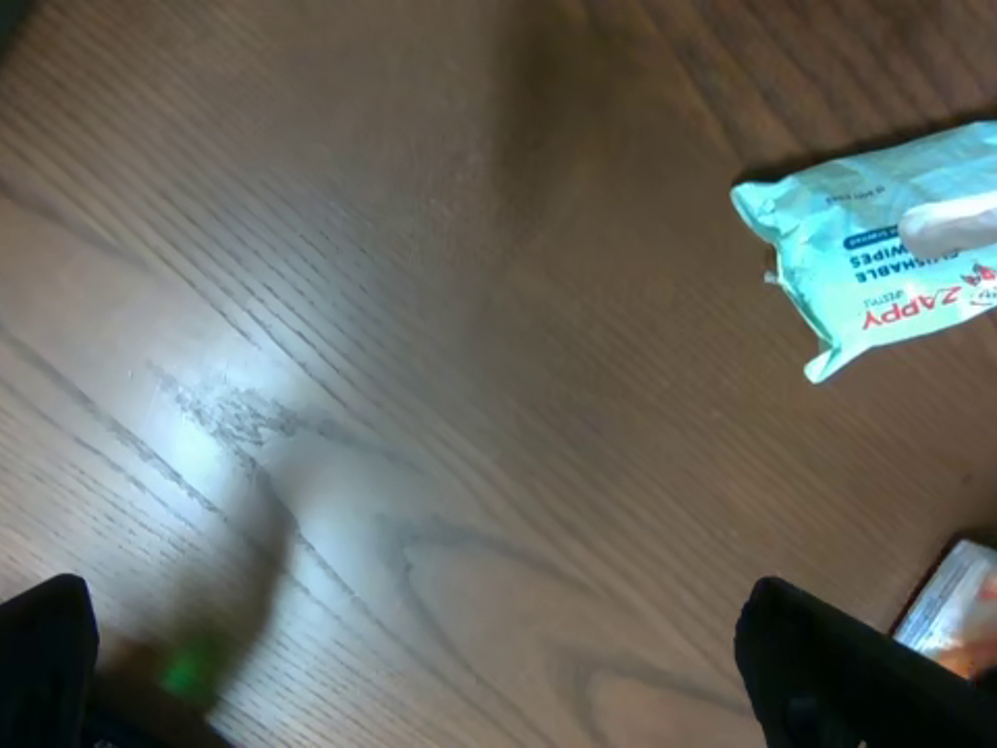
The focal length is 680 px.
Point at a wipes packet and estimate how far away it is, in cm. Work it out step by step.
Position in the image: (919, 229)
Edge pixels: (903, 146), (956, 324)
Span in the image = sqrt((956 - 903)^2 + (324 - 146)^2) = 186 px
Real span: about 6.9 cm
Depth = focal length * real span / span in the image = 680 * 6.9 / 186 = 25.2 cm
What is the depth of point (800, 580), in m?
0.32
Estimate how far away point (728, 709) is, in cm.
33.7
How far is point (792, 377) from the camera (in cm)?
29.0
